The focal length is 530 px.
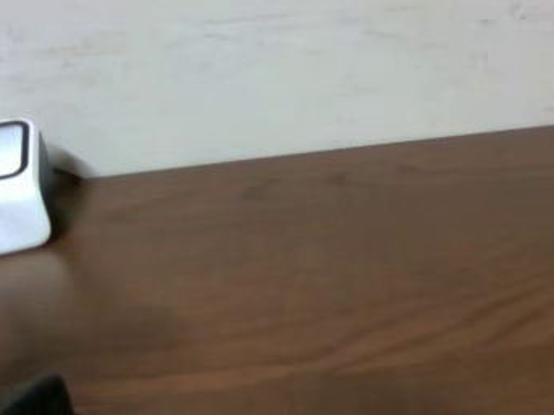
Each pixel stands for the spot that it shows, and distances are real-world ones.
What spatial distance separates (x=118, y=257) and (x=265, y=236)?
12.3 centimetres

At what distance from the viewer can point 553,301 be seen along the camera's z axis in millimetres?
326

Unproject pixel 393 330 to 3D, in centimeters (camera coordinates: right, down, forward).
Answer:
(7.5, 7.8, 32.6)

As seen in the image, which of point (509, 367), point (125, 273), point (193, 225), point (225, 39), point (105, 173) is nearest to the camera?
point (509, 367)

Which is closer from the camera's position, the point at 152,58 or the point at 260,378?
the point at 260,378

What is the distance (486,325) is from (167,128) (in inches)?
15.52

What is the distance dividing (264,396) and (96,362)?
0.386ft

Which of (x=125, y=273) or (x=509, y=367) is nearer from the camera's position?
(x=509, y=367)

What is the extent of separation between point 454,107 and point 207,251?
322 mm

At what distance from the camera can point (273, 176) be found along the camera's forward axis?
547mm

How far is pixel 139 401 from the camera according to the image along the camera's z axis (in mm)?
308

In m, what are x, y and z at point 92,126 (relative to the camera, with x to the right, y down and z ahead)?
(-0.192, -0.084, 0.577)

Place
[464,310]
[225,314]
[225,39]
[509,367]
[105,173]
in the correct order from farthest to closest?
[105,173], [225,39], [225,314], [464,310], [509,367]

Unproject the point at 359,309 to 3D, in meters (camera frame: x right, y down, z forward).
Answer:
(0.056, 0.069, 0.349)

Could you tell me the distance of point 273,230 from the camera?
45.5 centimetres

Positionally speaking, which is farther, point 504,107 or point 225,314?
point 504,107

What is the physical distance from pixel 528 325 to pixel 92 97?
46.5 centimetres

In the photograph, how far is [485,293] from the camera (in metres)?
0.34

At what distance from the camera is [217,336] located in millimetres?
347

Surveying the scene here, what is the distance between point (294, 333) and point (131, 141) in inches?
13.19

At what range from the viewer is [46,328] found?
38.1 centimetres

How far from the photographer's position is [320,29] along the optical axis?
532mm

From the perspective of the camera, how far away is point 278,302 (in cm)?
36.8
